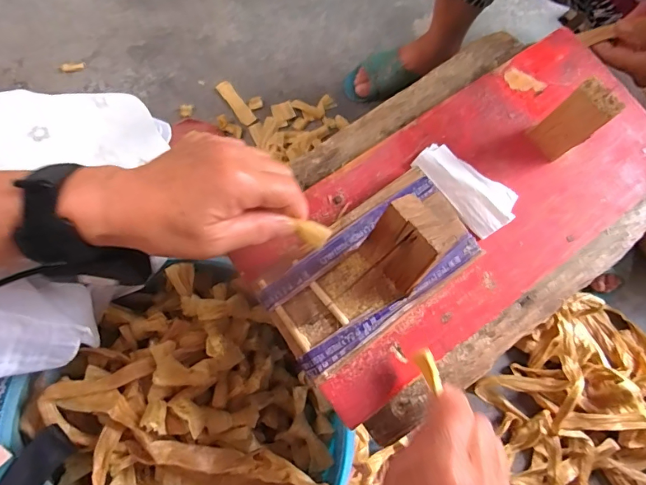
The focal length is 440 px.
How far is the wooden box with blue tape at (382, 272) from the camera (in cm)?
29.1
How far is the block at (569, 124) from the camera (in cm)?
34.4
